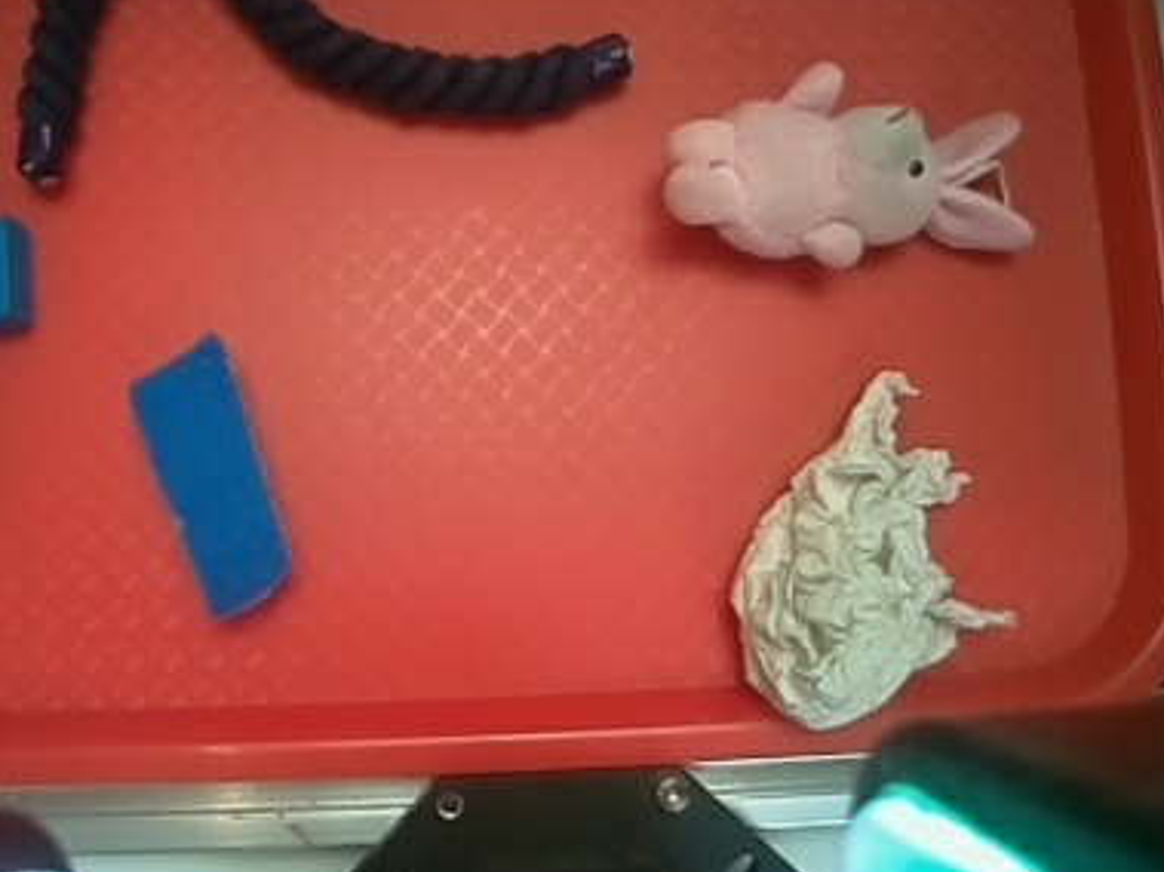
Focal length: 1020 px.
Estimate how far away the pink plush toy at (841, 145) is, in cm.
27.2
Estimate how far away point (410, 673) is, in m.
0.284
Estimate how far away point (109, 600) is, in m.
0.282
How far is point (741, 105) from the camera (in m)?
0.293
